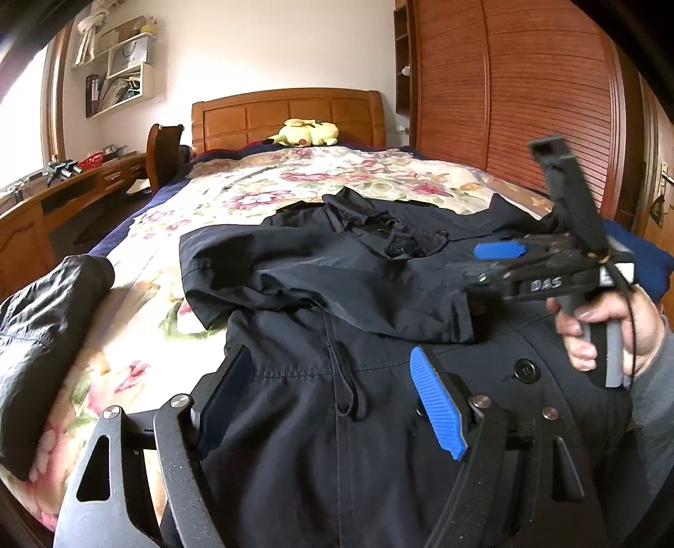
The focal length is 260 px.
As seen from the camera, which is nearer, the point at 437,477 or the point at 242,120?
the point at 437,477

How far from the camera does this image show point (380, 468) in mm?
127

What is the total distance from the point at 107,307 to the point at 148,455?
0.283 meters

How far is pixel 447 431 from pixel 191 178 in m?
1.439

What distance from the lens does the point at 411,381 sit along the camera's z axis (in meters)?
0.184

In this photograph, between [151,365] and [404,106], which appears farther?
[404,106]

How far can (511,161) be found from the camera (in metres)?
0.857

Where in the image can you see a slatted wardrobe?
[526, 97]

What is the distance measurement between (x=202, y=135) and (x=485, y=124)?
177.6 cm

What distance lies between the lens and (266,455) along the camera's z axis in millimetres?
137

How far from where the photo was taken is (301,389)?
18.7 cm

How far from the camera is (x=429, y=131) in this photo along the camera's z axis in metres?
1.389

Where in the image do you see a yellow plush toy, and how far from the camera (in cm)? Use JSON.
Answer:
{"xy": [305, 132], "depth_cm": 146.8}

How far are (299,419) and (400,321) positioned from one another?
0.123m

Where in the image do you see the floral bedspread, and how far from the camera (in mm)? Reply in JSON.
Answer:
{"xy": [260, 194], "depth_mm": 721}

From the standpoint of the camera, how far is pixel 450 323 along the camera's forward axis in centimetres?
21.8

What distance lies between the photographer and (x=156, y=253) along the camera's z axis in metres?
0.432

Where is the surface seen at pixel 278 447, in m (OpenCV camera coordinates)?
(-0.034, 0.106, 0.143)

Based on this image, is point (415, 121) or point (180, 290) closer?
point (180, 290)

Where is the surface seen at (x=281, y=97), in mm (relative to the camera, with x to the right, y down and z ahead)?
(-358, -1340, 1505)

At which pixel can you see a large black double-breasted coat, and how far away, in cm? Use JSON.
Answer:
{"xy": [337, 443], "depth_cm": 14.5}
